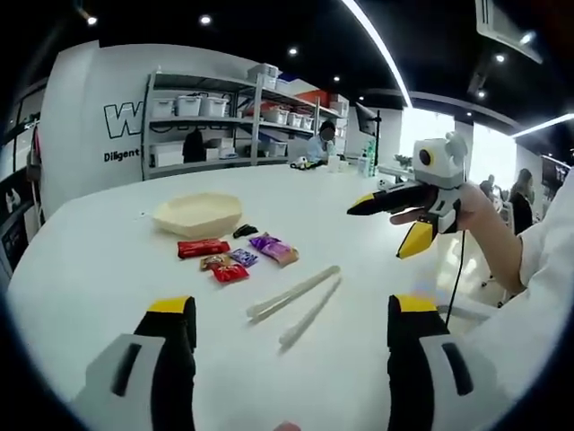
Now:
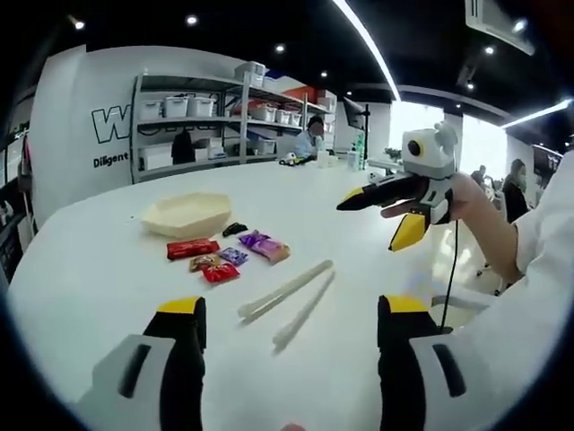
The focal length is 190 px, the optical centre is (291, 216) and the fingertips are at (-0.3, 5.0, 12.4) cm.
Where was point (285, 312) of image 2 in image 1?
[292, 314]
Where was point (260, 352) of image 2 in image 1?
[266, 351]
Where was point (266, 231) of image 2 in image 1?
[276, 234]
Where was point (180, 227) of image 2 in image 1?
[191, 226]
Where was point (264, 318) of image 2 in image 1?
[271, 319]
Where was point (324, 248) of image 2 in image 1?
[332, 252]
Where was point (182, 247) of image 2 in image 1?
[192, 246]
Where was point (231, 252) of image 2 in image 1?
[241, 254]
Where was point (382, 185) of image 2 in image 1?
[392, 192]
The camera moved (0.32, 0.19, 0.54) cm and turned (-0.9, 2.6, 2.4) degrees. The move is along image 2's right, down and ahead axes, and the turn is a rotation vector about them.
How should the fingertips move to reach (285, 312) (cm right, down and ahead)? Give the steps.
Same point in image 1: (292, 314)
Lens distortion: small
Corrected for the turn = (292, 314) rotated by (0.9, -2.6, -2.4) degrees = (287, 310)
Disparity in x = 287 - 285 = 2 px, too small to triangulate
Depth ~ 17.9 cm
Right of the camera ~ -0.6 cm
Down from the camera ~ 9.8 cm
Offset = (right, down, depth) - fingertips = (-0.6, 9.8, 17.9) - (-0.3, 5.0, 12.4) = (-0.3, 4.8, 5.5) cm
Would closing now pinch that exact spot? no
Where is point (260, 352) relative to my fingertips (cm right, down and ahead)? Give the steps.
Same point in image 1: (266, 351)
Lens distortion: too large to triangulate
Depth ~ 13.2 cm
Right of the camera ~ -2.7 cm
Down from the camera ~ 11.7 cm
Offset = (right, down, depth) - fingertips = (-2.7, 11.7, 13.2) - (-0.3, 5.0, 12.4) = (-2.4, 6.7, 0.8) cm
Would closing now pinch that exact spot? no
